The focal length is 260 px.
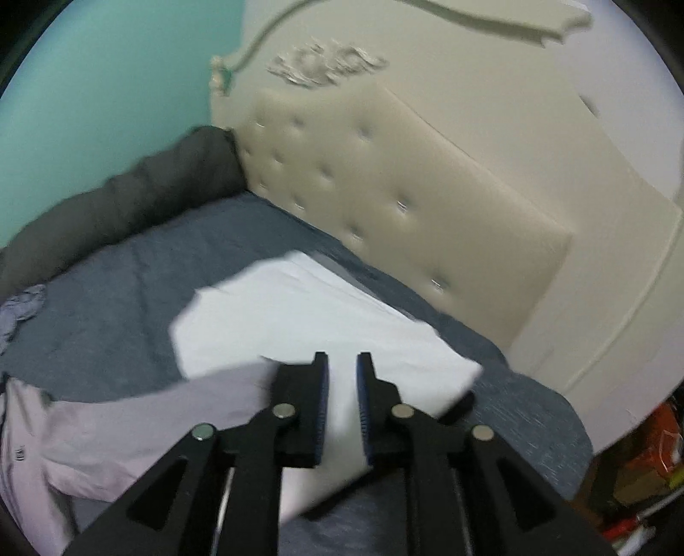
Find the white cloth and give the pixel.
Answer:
[299, 317]

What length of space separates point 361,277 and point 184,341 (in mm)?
299

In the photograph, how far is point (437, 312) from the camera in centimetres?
41.3

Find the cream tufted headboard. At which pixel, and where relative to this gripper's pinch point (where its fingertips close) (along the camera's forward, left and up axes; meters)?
[405, 179], offset (0.231, -0.095, 0.207)

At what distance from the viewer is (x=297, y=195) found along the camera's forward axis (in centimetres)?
57.1

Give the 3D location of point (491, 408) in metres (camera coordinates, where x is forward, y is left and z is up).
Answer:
(0.278, -0.194, -0.149)

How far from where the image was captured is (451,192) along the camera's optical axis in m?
0.318

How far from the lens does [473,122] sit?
25.7cm

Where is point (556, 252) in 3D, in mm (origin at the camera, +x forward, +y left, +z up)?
(253, -278, 54)

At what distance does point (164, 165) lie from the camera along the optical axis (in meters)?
0.555

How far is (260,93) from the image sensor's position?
0.512 metres

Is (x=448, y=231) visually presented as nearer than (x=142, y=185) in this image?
Yes

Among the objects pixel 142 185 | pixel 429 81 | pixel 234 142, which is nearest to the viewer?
pixel 429 81

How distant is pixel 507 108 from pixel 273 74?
20.57 inches

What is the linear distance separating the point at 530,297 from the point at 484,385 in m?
0.138

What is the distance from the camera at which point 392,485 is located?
0.224m

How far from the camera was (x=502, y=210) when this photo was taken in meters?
0.279

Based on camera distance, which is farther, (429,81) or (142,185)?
(142,185)

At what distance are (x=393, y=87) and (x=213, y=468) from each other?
0.449 meters

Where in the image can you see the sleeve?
(150,411)
